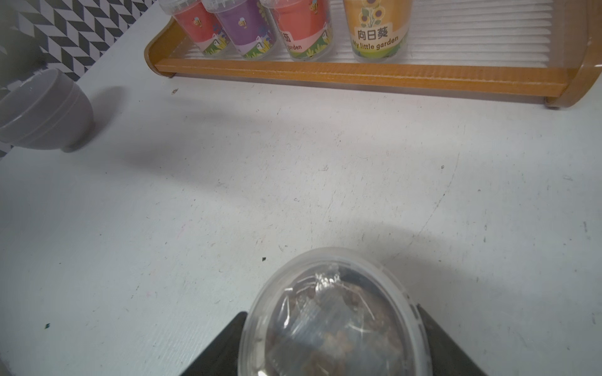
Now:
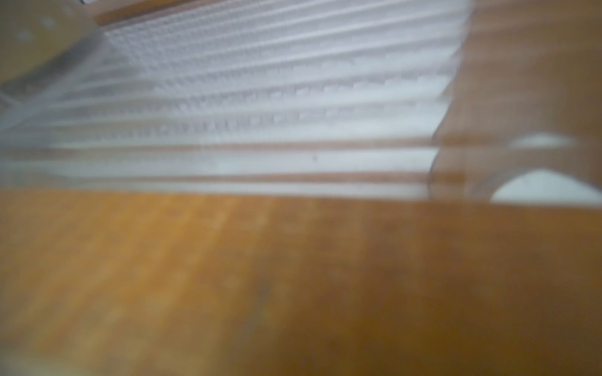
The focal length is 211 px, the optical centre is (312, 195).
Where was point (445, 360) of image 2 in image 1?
on the gripper
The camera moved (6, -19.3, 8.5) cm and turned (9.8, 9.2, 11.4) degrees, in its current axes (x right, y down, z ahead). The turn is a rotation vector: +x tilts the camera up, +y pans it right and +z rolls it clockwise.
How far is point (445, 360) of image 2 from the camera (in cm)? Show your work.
In image 1: it moves with the camera, so can't triangulate
Depth by eye ~ 6.4 cm
